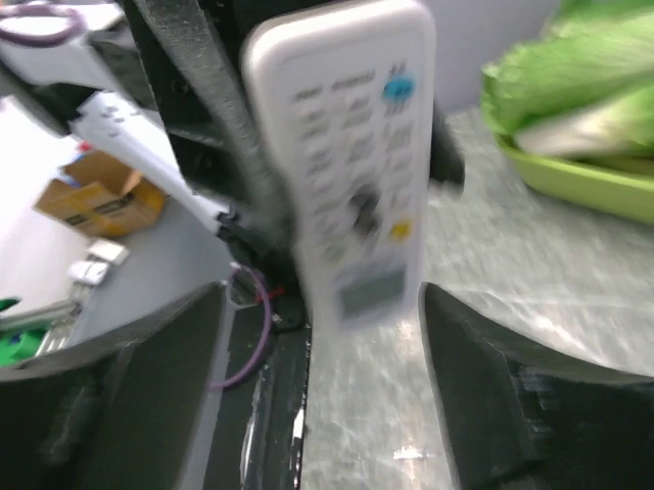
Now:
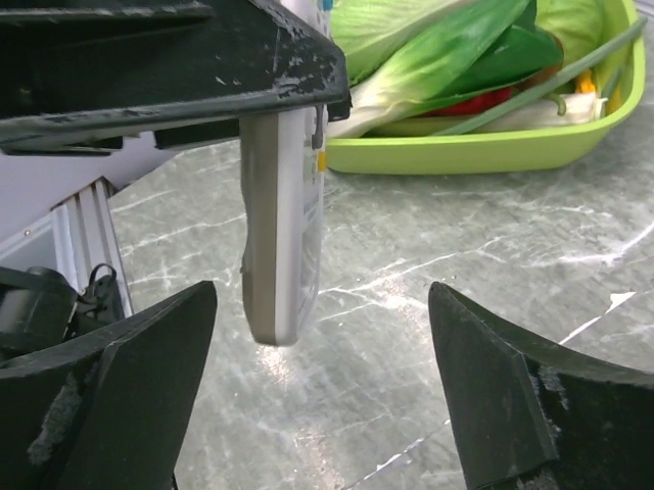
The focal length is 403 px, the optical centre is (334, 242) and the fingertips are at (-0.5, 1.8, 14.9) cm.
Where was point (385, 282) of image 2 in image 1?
[540, 303]
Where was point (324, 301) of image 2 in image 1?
[475, 299]
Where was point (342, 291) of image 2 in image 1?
[495, 296]
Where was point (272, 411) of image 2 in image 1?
[396, 366]
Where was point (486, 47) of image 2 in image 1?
out of view
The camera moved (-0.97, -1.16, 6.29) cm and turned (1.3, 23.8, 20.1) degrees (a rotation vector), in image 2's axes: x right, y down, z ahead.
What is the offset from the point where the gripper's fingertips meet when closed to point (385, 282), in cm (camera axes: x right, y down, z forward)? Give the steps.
In image 1: (540, 303)
Lens distortion: small, but the shift is too small to rely on once the turn is undone
Depth by eye ≈ 40.6 cm
Right of the camera = (x − centre x) × depth ÷ focal length = (385 − 334) × 40.6 ÷ 403 = 5.1 cm
Down from the camera = (y − centre y) × depth ÷ focal length = (282 − 242) × 40.6 ÷ 403 = 4.0 cm
Offset = (right, down, depth) − fingertips = (5.1, 4.0, 40.6) − (-0.5, 1.8, 14.9) = (5.6, 2.2, 25.7) cm
Is that point where the fingertips would close? no
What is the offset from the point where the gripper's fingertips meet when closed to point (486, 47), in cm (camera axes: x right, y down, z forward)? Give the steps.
In image 1: out of view, so can't triangulate
Depth by eye ≈ 31.4 cm
Right of the camera ≈ 12.0 cm
Down from the camera ≈ -15.4 cm
Offset = (right, down, depth) − fingertips = (12.0, -15.4, 31.4) − (-0.5, 1.8, 14.9) = (12.5, -17.2, 16.5) cm
Is that point where the fingertips would close? no
